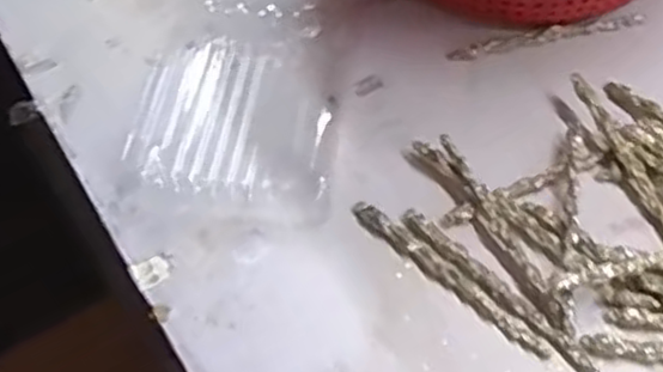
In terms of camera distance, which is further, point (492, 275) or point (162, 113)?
point (162, 113)

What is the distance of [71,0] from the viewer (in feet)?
2.265

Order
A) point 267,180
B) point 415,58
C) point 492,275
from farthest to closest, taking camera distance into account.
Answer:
point 415,58 > point 267,180 > point 492,275

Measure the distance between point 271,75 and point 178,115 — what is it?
7.4 centimetres

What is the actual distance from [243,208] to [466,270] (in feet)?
0.501

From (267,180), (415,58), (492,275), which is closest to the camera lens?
(492,275)

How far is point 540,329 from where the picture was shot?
0.501m

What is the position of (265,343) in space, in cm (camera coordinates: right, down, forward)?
(-4.0, 9.6, 51.8)

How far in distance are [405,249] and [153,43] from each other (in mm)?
258

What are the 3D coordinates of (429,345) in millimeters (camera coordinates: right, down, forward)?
(59, 95, 506)

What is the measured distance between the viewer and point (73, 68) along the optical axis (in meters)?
0.650

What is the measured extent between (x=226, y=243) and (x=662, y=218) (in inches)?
11.14

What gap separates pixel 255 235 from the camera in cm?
55.8

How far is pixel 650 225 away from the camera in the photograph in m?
0.547

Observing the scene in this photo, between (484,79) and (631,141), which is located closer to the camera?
(631,141)

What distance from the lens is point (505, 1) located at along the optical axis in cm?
60.0

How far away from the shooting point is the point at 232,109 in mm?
614

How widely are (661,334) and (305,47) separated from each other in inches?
12.74

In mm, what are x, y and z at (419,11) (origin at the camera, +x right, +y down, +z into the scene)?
(69, -137, 656)

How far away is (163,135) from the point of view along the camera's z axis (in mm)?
599

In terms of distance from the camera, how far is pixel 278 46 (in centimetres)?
64.2

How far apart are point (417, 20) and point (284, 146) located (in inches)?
6.07
